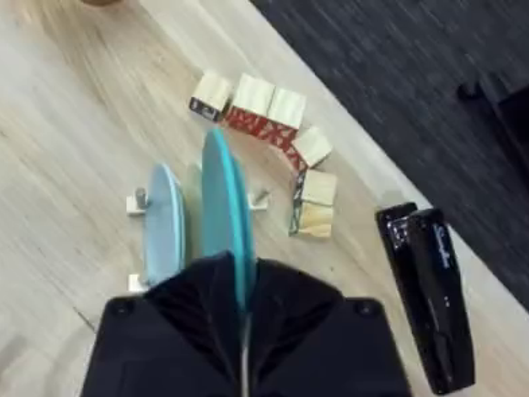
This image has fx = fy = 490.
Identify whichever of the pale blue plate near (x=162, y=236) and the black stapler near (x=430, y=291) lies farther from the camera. The black stapler
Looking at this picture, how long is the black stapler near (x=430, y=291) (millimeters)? Around 175 millimeters
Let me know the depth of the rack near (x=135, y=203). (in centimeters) Around 42.6 centimeters
